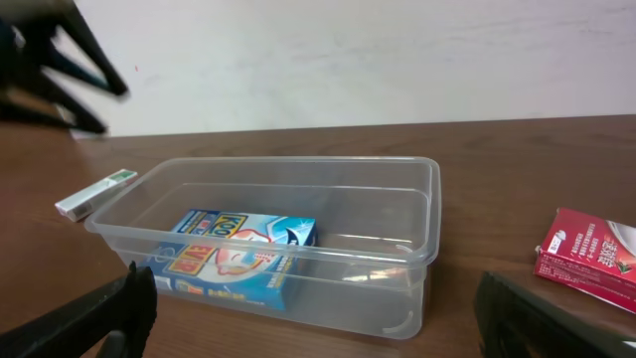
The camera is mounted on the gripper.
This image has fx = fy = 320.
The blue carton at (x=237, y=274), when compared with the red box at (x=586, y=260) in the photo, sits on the left.
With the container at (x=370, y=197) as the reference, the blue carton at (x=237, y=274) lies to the left in the picture.
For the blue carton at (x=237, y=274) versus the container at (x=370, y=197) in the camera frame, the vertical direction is down.
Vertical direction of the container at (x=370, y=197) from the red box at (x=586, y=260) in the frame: up
